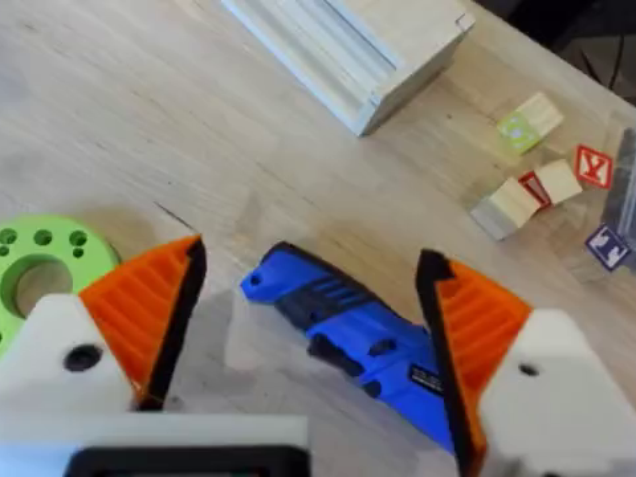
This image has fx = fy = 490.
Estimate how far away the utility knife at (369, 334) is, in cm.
29.5
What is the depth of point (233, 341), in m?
0.307
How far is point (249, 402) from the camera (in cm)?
29.7
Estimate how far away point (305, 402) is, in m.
0.304
